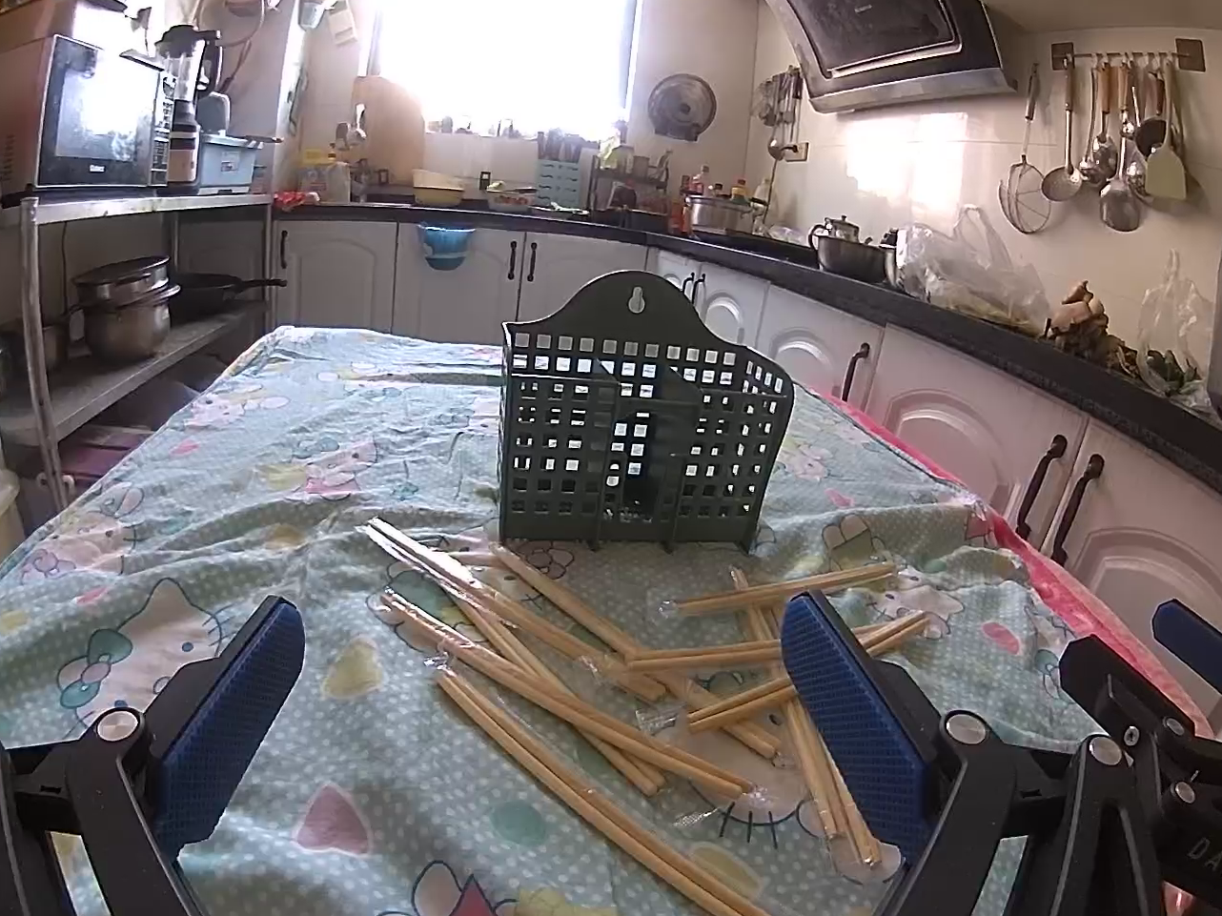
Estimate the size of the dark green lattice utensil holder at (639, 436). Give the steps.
True size ~ 17.6 cm
Edge pixels: (643, 543), (650, 274)
Size in the image = sqrt((650 - 643)**2 + (543 - 274)**2) = 269 px
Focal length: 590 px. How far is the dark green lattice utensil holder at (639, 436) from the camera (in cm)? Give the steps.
Depth = focal length * true size / size in the image = 590 * 17.6 / 269 = 38.6 cm
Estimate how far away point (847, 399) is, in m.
0.82
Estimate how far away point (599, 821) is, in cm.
17.9
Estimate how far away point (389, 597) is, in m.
0.28
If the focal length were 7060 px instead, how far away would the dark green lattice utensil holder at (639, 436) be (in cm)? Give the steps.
Depth = focal length * true size / size in the image = 7060 * 17.6 / 269 = 461.9 cm
